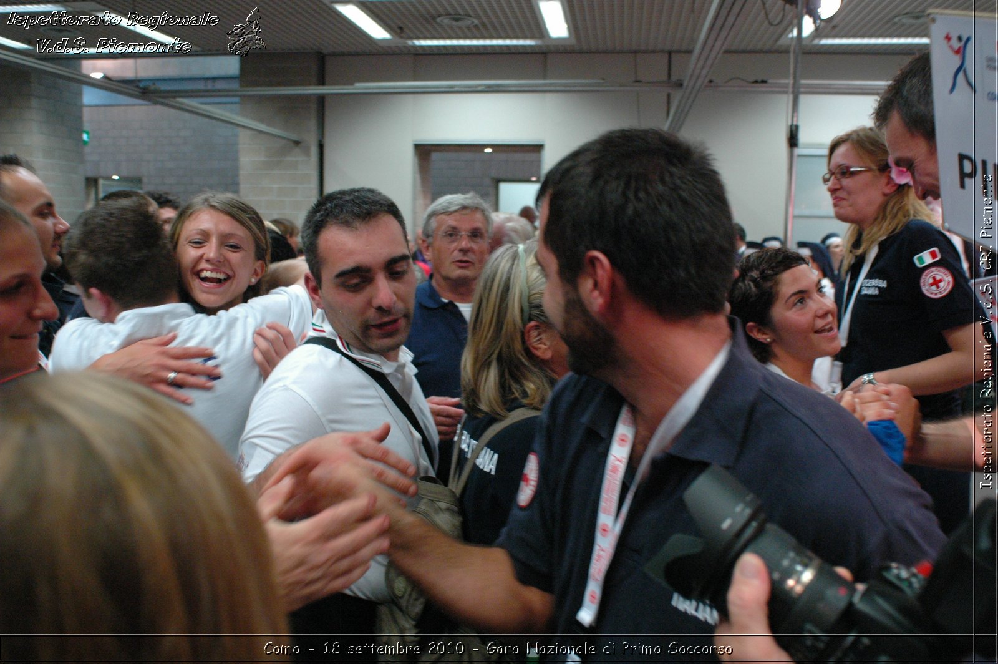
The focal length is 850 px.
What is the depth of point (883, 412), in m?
1.310
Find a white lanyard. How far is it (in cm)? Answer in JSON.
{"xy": [617, 479], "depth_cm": 105.3}
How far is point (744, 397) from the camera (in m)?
0.993
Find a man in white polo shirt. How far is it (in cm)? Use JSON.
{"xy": [347, 362], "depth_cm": 146.4}
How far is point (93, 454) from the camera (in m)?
0.726
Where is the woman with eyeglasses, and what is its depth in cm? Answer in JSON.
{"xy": [901, 297], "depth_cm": 186.1}
